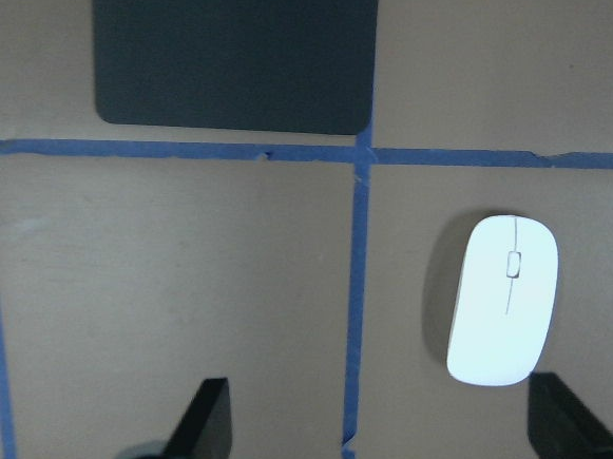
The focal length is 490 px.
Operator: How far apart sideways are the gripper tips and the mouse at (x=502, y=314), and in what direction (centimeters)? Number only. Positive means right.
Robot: +8.5
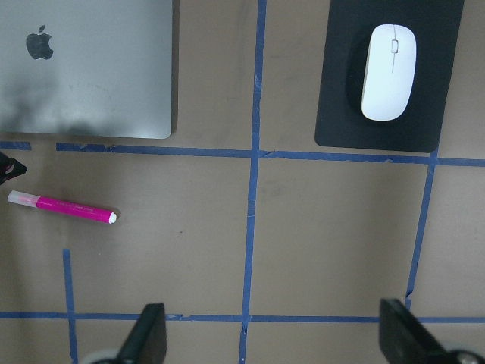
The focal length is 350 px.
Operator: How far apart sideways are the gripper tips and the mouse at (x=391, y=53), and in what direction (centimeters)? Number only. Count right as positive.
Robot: +15.7
